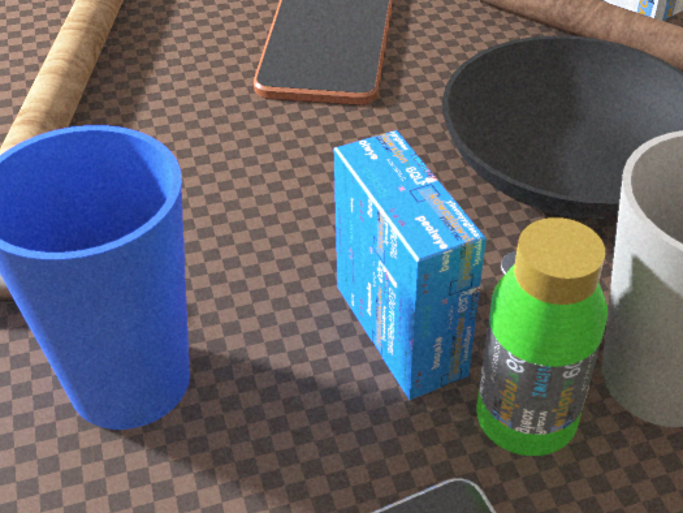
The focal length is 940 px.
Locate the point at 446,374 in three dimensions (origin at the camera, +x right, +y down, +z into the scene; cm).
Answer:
(4.4, 4.9, 39.2)

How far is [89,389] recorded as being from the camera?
0.364 metres

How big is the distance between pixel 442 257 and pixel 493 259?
118mm

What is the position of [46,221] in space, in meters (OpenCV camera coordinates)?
(-0.111, -0.013, 0.364)

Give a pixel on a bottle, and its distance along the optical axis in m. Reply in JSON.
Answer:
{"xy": [543, 339], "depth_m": 0.325}

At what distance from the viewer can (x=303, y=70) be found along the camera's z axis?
1.813 feet

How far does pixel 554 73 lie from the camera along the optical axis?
530mm

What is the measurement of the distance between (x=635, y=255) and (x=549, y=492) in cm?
10.0

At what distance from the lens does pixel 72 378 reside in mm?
361

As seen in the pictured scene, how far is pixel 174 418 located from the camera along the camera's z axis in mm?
389

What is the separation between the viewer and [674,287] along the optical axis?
31.9 centimetres

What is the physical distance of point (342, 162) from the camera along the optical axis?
377 mm

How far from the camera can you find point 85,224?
0.375 meters
